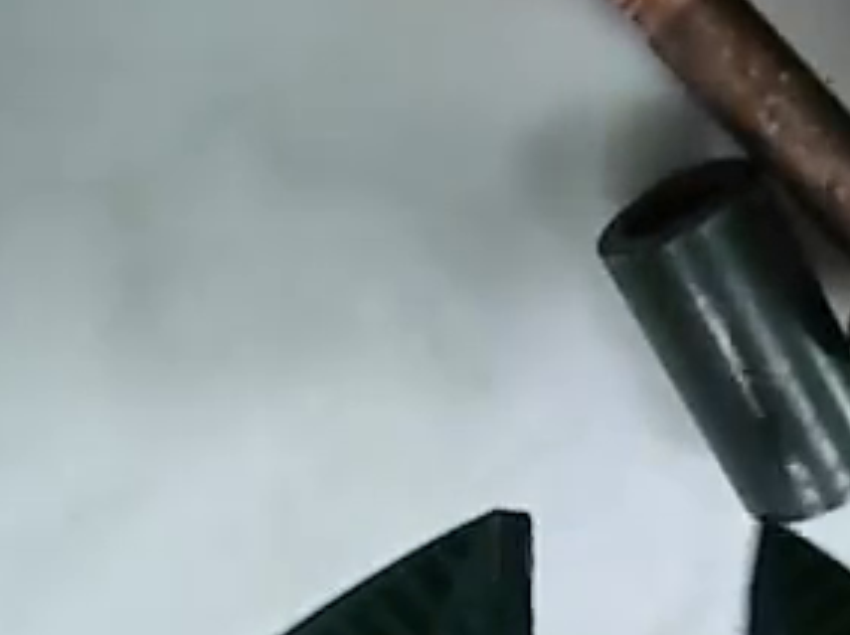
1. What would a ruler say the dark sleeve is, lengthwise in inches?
1.5 in
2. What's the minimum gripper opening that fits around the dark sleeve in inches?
0.7 in
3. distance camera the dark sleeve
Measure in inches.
5.1 in
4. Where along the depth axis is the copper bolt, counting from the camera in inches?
4.9 in
